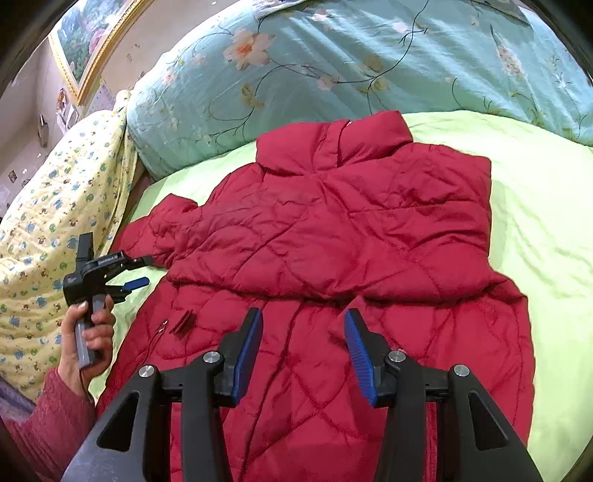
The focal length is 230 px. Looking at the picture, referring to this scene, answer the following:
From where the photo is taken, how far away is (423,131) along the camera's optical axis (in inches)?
12.29

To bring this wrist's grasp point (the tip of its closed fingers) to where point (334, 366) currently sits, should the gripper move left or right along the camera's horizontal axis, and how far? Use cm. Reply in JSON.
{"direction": "right", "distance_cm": 2.6}

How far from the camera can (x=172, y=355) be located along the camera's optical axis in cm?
22.3

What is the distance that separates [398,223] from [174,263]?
31.4 cm

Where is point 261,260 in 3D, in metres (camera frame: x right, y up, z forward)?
(-0.041, -0.007, 0.236)

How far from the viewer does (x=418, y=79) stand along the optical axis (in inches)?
11.11

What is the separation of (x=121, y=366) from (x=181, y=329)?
0.144m

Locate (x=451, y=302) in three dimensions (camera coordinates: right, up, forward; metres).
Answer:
(0.124, -0.040, 0.155)

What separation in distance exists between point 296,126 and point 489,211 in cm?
33.1

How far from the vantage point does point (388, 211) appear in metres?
0.217

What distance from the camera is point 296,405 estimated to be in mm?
152

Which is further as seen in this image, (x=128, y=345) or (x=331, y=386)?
(x=128, y=345)

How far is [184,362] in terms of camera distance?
212 mm

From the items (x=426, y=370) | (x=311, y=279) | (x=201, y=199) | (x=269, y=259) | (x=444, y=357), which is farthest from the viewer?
(x=201, y=199)

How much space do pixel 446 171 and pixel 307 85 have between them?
33.1cm

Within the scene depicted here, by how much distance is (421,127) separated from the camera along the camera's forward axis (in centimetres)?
31.6

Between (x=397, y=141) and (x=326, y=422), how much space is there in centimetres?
34.5

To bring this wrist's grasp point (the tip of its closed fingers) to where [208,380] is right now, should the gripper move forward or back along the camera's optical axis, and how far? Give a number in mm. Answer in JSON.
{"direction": "back", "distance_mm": 67}

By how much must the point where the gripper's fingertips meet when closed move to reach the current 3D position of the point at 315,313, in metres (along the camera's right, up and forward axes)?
(0.012, -0.019, 0.077)

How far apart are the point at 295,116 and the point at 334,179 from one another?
0.261 meters

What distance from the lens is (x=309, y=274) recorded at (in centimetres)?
20.8

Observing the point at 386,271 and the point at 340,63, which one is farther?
the point at 340,63

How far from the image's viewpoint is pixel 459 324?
138 mm

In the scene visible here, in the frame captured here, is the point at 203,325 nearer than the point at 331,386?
No

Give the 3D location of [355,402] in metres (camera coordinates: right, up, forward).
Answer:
(0.040, -0.109, 0.137)

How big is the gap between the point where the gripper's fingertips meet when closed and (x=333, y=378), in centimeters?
7.3

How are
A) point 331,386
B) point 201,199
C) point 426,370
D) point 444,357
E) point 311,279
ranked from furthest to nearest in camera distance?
1. point 201,199
2. point 311,279
3. point 331,386
4. point 444,357
5. point 426,370
